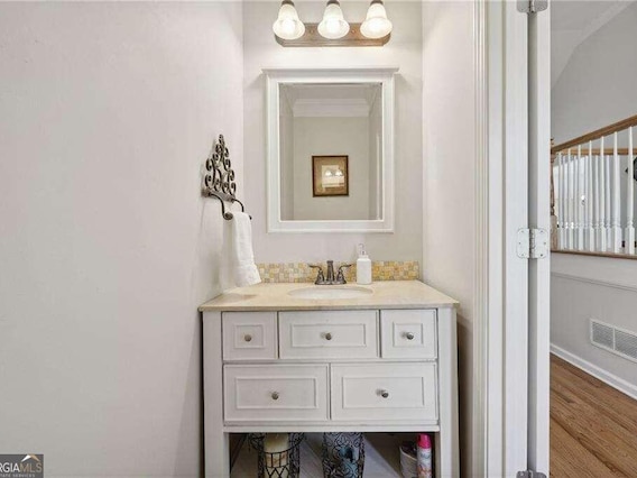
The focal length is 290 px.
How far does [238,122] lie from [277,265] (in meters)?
0.80

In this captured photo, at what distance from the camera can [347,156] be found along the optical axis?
1692mm

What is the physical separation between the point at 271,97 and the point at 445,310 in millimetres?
1416

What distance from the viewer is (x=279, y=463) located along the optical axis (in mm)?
1162

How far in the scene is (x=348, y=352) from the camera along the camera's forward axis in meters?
1.09

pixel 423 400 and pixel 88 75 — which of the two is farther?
pixel 423 400

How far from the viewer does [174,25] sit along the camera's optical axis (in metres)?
0.98

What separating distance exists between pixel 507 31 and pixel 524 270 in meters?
0.77

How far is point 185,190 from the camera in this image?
105 centimetres

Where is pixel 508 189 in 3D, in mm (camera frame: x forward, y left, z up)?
(932, -620, 162)

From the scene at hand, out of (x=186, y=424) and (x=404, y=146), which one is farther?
(x=404, y=146)

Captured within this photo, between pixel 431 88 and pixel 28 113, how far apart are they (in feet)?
5.05

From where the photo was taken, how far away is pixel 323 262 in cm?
166

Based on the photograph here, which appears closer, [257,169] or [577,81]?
[257,169]

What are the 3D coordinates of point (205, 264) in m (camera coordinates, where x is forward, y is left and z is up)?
(1.22, 0.45, -0.10)

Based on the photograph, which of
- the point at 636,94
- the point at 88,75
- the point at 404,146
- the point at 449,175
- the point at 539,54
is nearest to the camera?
the point at 88,75

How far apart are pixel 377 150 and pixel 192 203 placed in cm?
105

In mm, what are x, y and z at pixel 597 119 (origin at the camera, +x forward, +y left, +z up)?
(2950, -2915, 1247)

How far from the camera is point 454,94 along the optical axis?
1195mm

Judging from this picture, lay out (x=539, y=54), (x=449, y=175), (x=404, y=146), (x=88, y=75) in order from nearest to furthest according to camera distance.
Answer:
1. (x=88, y=75)
2. (x=539, y=54)
3. (x=449, y=175)
4. (x=404, y=146)

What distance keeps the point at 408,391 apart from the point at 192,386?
0.78 metres

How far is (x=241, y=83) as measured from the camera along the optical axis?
166 cm

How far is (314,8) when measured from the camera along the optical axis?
65.8 inches
